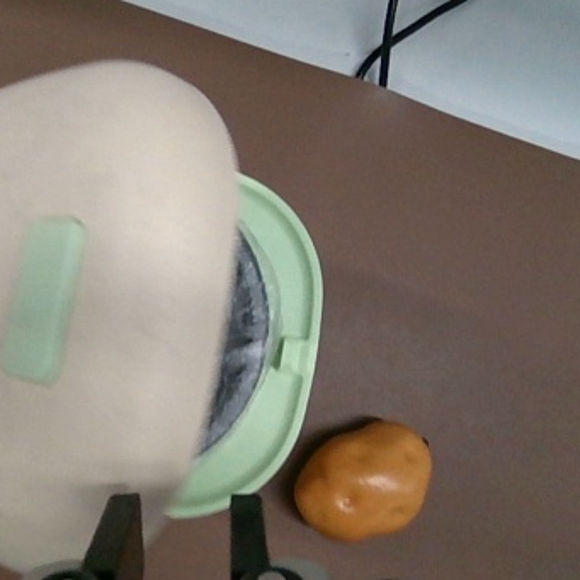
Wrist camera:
- I need the length of the pale mint-green button at (33, 346).
- 4.1 cm
- The pale mint-green button at (33, 346) is how far from the camera?
- 16.2 cm
